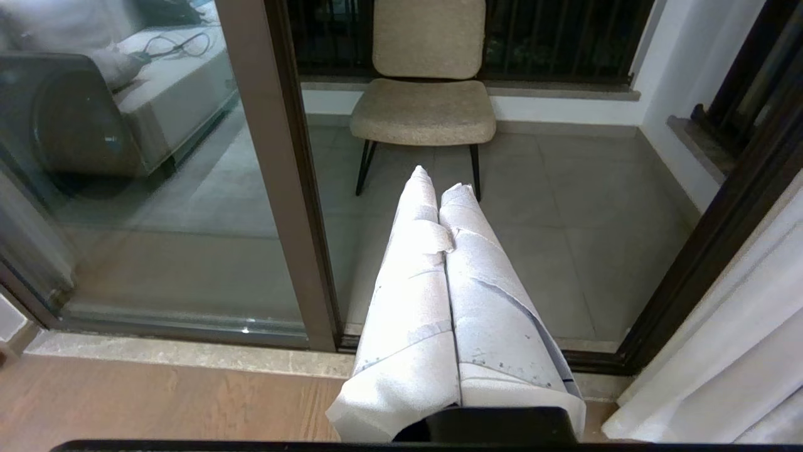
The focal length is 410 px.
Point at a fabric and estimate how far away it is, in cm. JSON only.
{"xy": [428, 30], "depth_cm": 192.6}
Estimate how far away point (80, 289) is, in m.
1.23
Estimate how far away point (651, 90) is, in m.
2.11
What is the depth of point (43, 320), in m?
1.31
